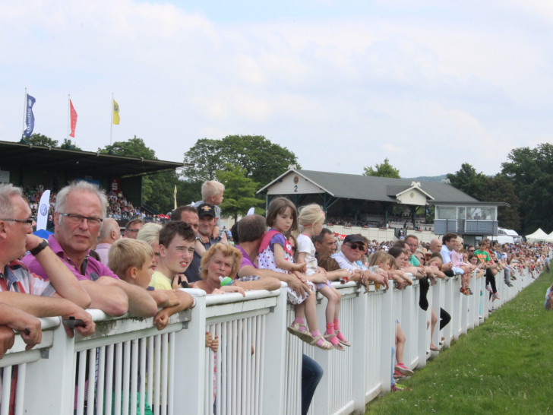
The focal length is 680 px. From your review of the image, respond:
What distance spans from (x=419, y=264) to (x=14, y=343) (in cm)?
1009

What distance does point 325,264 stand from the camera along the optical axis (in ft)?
23.7

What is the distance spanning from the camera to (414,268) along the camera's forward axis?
973cm

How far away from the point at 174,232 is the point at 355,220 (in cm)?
7007

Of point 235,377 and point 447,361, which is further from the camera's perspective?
point 447,361

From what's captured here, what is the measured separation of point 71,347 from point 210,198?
5624 mm

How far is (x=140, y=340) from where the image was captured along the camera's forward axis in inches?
123

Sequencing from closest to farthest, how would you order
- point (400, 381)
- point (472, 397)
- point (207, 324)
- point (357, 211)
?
1. point (207, 324)
2. point (472, 397)
3. point (400, 381)
4. point (357, 211)

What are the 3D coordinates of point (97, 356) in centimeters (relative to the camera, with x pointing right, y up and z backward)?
(-76, -63, -287)

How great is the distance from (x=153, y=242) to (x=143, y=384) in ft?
6.92

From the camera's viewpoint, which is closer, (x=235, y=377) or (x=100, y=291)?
(x=100, y=291)

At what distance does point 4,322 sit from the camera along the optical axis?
2.13 m

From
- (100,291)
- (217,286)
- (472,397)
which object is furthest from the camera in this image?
(472,397)

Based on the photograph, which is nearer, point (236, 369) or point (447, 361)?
point (236, 369)

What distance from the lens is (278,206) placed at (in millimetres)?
6035

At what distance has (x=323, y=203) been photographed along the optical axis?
74625 mm

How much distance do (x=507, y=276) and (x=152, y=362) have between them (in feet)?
76.5

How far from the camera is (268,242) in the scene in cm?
587

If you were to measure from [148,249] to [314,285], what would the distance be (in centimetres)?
227

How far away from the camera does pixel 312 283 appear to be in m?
5.64

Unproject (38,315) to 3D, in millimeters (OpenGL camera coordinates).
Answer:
(-822, -374, -2336)

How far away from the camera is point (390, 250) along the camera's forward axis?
9.95 meters

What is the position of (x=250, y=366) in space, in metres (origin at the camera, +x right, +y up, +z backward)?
(-0.17, -1.04, -4.41)
